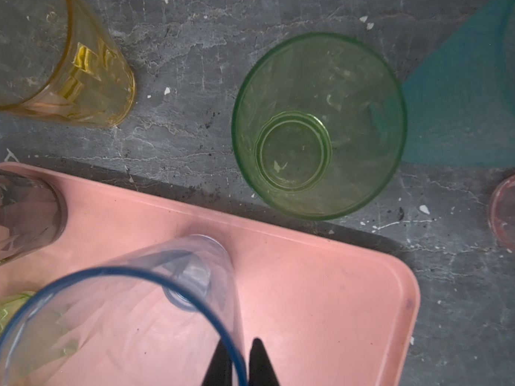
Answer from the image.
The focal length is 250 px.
Does the direction the gripper faces take it within 0.048 m of the short green tumbler at x=329, y=135? (yes/no)
no
Need to know: does aligning with the pink tray at x=329, y=298 require a leftward move of the jaws? (yes/no)
no
gripper pushed 0.34 m where it points... still short of the short green tumbler at x=329, y=135? (yes/no)
no
how far is the pink tray at x=329, y=298 in front of gripper along the direction its pointing
(in meters) A rough figure will do. Digits only.
0.09
